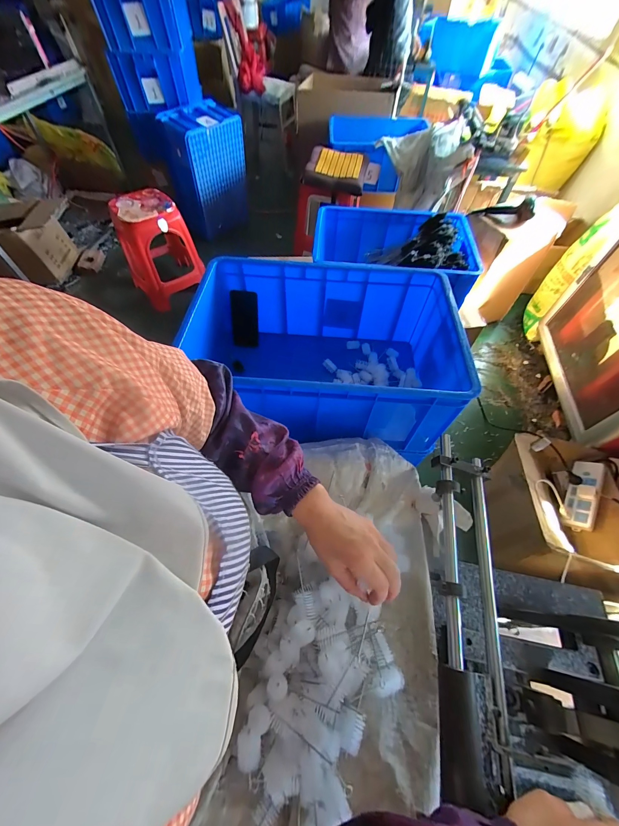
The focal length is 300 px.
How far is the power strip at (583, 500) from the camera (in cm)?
99.8
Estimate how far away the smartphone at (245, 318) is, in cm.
91.2
